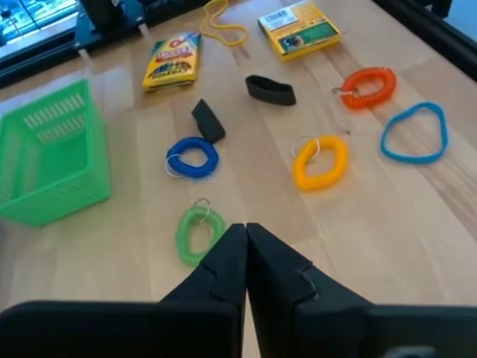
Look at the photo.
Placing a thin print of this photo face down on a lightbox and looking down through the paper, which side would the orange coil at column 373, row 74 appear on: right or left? Left.
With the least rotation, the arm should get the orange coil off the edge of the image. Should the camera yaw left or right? Left.
